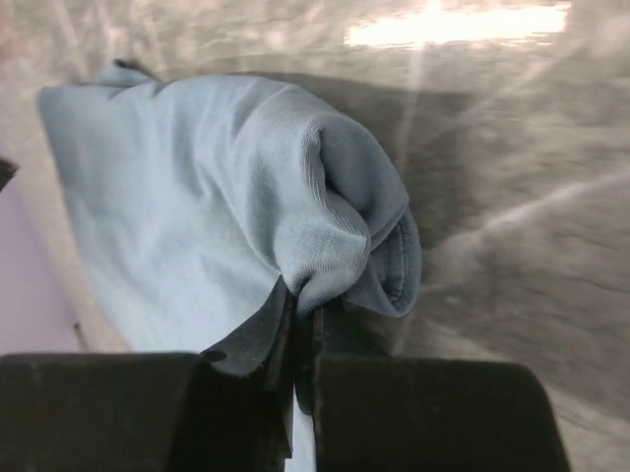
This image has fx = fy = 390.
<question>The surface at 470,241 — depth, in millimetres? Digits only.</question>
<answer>116</answer>
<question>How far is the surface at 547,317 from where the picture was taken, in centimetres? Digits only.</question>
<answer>10.9</answer>
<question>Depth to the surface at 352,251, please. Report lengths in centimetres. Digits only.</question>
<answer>10.7</answer>
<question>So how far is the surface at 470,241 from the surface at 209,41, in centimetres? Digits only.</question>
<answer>13.2</answer>
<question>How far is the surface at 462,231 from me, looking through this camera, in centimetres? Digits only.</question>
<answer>11.7</answer>
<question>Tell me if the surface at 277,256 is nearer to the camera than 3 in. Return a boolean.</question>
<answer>False</answer>
